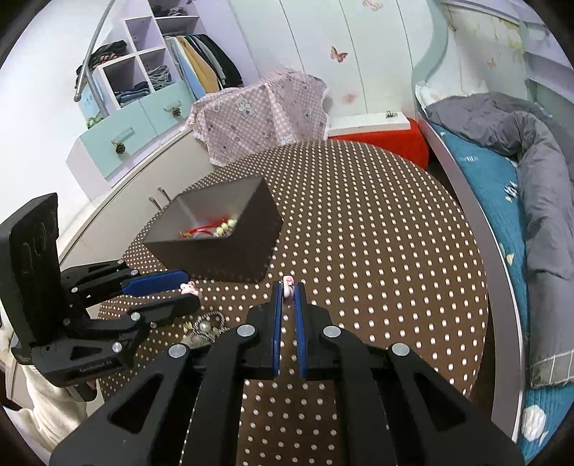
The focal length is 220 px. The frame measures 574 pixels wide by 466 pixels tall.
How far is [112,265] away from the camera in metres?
0.15

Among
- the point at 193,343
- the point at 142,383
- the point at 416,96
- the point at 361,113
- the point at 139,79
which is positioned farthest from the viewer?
the point at 361,113

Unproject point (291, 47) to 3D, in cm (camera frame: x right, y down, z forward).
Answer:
(4.0, -130.1, 114.2)

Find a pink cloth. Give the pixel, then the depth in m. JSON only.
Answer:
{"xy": [258, 111], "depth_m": 0.907}

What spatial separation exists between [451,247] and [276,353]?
0.614 feet

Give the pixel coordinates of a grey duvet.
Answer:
(538, 179)

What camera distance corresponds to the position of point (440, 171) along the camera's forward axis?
1.15 meters

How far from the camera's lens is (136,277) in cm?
14.6

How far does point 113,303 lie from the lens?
262 millimetres

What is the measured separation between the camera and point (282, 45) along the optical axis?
3.724 ft

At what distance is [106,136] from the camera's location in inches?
25.06

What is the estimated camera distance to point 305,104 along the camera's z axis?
113.1 centimetres

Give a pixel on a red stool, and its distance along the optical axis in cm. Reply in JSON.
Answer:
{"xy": [387, 143], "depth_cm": 118.1}

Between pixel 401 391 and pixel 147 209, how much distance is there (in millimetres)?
968

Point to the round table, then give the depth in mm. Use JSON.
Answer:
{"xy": [377, 251], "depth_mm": 196}

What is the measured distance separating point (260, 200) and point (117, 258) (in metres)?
0.76

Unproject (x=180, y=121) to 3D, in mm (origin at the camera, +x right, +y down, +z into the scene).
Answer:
(-577, -620, 1005)

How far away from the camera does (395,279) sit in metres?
0.17

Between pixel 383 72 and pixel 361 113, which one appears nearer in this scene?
pixel 383 72

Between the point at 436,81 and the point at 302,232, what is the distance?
1614 mm

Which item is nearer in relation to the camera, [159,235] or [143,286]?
[143,286]
